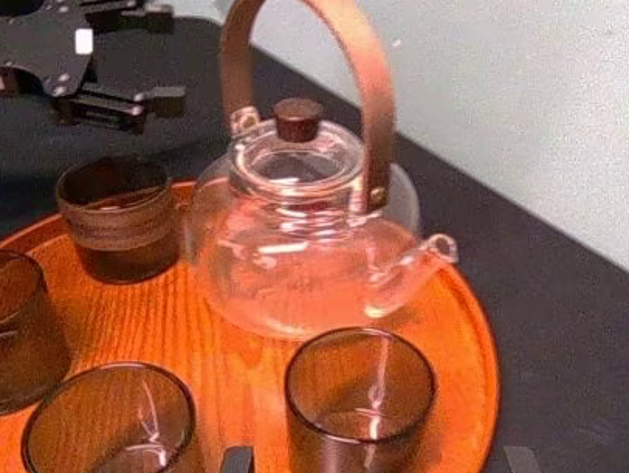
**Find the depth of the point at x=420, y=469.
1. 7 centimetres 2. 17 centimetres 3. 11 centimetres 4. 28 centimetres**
4.

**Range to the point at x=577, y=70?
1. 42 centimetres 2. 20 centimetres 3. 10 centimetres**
1.

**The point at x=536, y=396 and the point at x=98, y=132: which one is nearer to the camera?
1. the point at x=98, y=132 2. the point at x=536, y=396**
2.

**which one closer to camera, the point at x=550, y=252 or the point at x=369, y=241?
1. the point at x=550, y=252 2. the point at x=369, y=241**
2.

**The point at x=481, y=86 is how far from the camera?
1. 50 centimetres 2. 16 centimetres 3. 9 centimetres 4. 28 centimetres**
1.

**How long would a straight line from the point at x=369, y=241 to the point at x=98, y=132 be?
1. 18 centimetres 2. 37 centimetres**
2.

